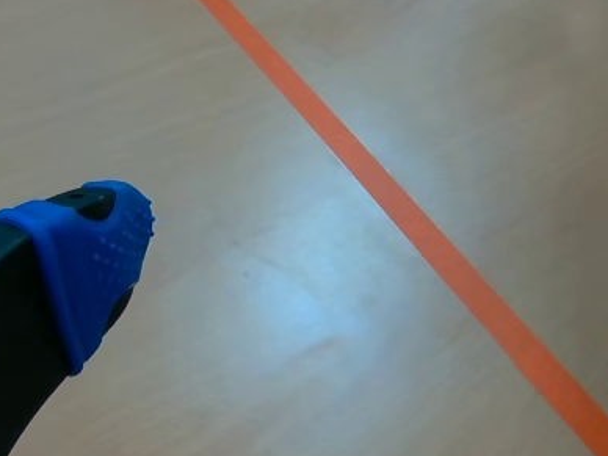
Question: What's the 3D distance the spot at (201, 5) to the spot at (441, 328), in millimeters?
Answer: 296mm

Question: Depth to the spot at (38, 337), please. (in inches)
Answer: 3.5in

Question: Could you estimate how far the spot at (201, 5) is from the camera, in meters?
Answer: 0.455m

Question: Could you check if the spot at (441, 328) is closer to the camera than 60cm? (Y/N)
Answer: Y

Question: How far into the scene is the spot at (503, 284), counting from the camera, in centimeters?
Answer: 33.5cm

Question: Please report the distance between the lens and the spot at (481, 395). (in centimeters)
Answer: 30.3cm

